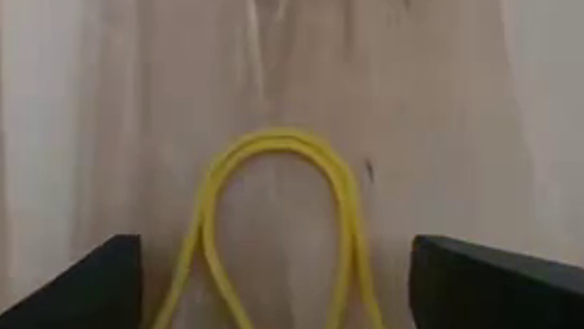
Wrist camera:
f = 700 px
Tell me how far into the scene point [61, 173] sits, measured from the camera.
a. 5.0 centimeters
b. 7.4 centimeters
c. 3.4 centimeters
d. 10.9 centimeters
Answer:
d.
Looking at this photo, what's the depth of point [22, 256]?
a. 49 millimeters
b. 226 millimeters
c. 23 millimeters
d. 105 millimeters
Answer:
d.
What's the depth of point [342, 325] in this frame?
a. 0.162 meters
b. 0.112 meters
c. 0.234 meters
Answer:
b.
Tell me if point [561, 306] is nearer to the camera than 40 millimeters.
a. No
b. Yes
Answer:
a.
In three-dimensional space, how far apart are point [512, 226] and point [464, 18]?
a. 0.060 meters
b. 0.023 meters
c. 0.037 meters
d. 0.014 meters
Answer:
c.
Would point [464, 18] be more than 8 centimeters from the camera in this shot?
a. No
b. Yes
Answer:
b.
